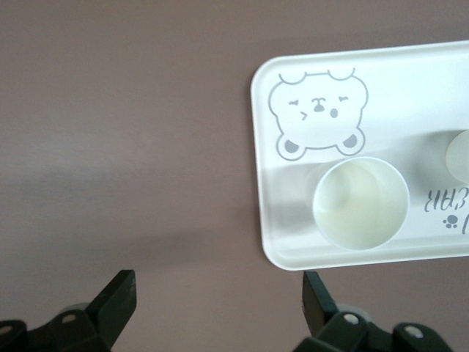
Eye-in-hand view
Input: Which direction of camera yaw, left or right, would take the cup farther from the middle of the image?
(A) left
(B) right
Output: A
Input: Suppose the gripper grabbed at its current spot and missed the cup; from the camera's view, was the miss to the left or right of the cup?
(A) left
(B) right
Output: A
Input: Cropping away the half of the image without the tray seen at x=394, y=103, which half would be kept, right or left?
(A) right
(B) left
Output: A
